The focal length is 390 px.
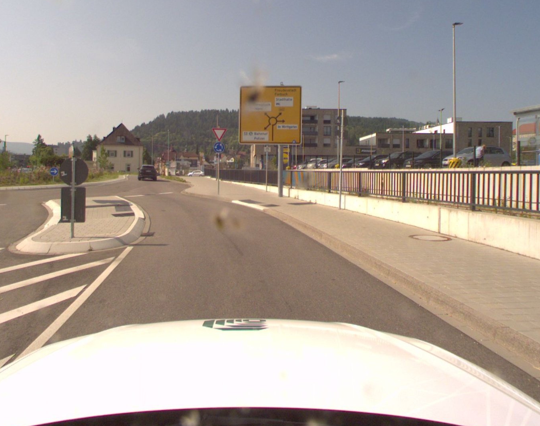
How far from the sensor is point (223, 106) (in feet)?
61.6

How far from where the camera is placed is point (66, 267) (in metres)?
5.86

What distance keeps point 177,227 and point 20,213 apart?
7332 millimetres

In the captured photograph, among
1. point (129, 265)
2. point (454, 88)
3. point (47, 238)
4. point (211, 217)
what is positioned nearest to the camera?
point (129, 265)

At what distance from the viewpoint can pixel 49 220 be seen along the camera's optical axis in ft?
36.8

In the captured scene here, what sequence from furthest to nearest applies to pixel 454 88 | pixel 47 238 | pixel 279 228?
pixel 454 88 → pixel 279 228 → pixel 47 238

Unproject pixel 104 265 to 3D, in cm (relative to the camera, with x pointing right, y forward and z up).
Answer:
(-267, 608, -82)

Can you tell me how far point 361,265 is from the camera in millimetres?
6309

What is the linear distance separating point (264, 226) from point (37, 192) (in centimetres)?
1808

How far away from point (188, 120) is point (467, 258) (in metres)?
16.9

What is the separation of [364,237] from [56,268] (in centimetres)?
559

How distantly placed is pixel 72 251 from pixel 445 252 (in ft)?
21.8

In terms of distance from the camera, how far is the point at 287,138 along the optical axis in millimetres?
19246

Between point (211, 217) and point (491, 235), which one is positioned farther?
point (211, 217)

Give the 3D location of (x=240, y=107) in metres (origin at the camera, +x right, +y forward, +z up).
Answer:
(-1.55, 19.03, 5.28)

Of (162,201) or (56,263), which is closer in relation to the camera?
(56,263)

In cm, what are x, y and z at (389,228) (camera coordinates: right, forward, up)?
(265, 933, -31)

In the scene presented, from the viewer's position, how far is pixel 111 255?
6.75 meters

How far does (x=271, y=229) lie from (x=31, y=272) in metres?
5.51

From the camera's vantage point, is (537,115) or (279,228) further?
(537,115)

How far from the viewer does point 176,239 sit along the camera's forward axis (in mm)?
8375

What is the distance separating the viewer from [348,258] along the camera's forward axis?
265 inches

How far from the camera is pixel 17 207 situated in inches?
582
